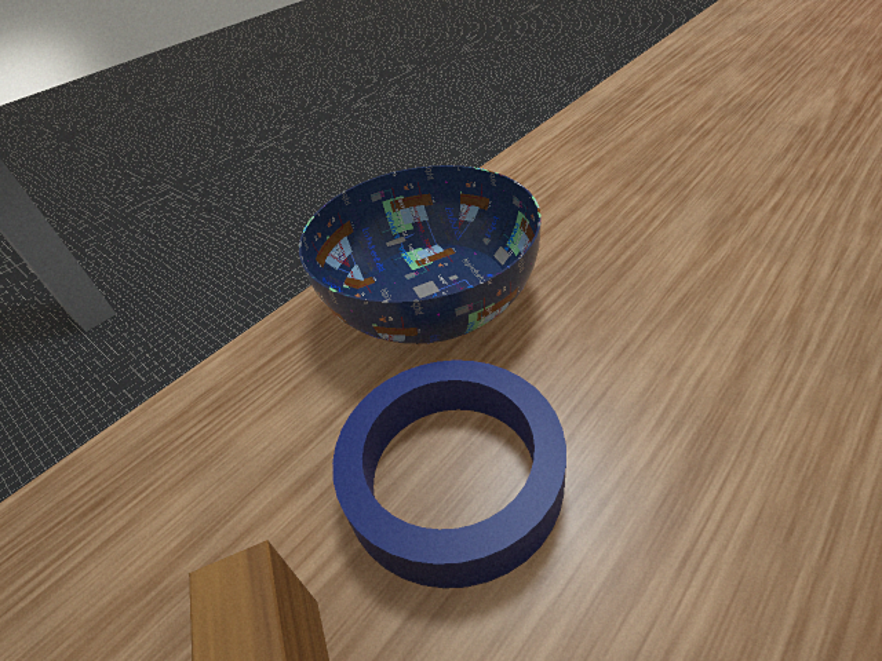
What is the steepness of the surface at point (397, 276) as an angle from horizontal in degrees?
0°
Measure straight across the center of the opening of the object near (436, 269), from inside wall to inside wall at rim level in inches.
6 inches
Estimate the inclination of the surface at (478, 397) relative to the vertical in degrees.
0°
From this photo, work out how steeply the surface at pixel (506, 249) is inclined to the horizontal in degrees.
50°
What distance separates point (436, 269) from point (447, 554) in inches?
8 inches
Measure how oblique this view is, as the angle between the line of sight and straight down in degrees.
47°
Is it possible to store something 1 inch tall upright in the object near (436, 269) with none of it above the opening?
Yes
